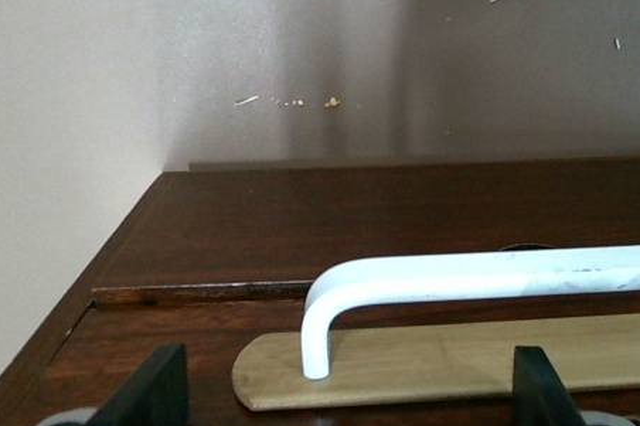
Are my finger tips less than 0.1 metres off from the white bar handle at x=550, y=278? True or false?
true

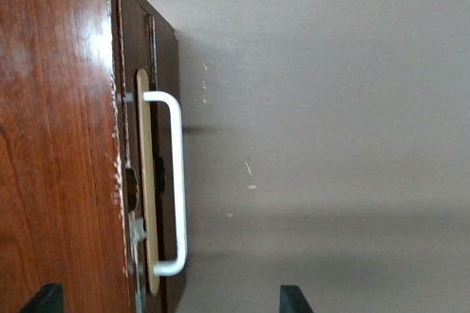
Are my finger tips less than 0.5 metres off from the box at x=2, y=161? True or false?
true

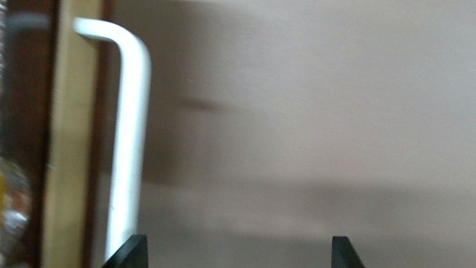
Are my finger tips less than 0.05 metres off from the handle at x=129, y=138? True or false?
false

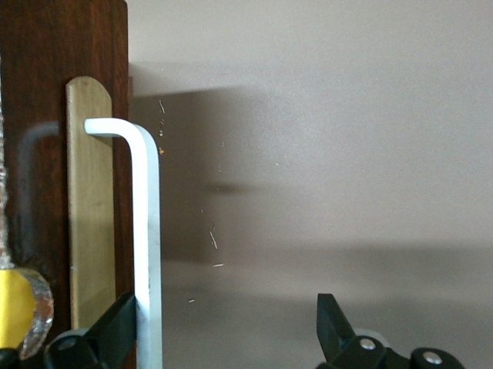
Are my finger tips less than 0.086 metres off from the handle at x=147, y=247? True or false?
true

